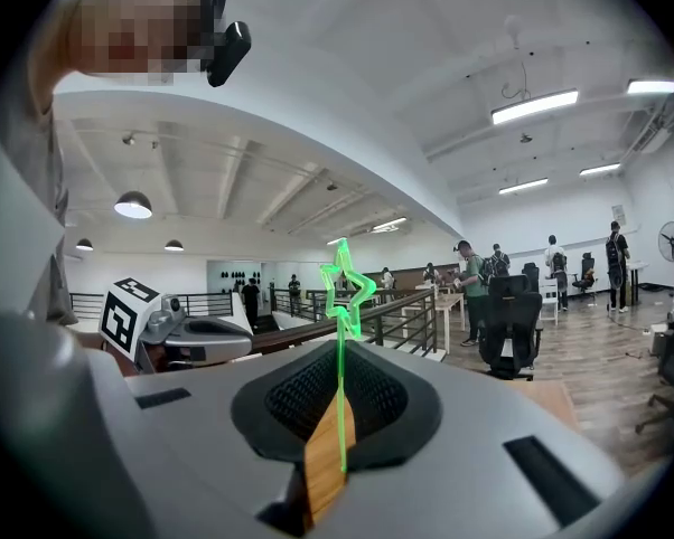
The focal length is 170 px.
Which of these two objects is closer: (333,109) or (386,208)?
(333,109)

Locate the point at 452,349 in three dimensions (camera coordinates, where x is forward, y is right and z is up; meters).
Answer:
(2.120, 1.726, -1.228)

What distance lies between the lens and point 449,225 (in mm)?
2879

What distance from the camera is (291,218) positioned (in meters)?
5.59

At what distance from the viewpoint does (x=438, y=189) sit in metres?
2.75

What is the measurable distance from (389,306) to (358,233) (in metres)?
4.66

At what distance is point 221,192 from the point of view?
385.8 centimetres

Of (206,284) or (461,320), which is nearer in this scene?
(461,320)

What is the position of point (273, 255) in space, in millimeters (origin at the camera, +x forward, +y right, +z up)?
(6536, -2525, 545)

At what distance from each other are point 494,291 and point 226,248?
22.752ft

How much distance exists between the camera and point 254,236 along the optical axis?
20.125 feet

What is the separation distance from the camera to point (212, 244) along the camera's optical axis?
5.21m

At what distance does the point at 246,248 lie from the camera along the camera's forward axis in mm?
5952

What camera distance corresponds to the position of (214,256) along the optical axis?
17.137ft

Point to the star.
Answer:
[349,277]

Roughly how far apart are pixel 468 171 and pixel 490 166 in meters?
0.52

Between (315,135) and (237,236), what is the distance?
5.99m
